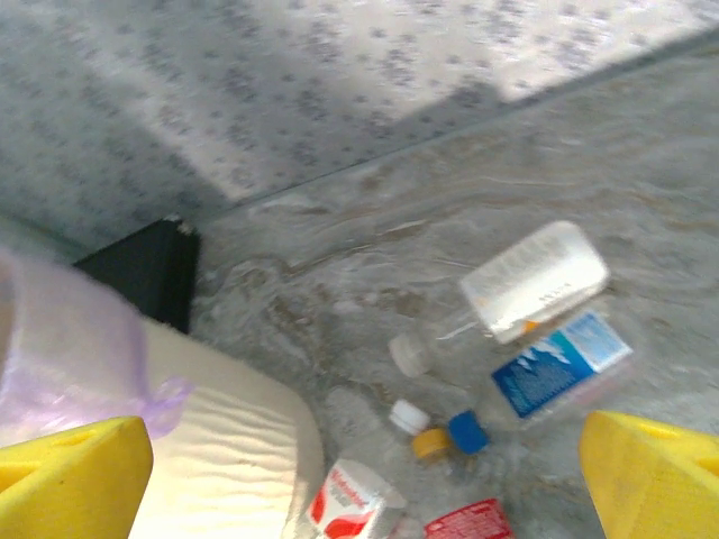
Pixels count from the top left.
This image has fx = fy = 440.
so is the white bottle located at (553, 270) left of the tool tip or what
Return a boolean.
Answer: false
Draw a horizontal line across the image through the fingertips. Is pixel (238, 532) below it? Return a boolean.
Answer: true
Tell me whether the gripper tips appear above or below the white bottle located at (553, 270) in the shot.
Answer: below
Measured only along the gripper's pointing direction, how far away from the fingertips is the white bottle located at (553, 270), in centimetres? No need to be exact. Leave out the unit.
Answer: 24
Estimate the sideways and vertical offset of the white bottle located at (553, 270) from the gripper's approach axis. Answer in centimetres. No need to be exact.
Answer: 15 to the right, then 7 down
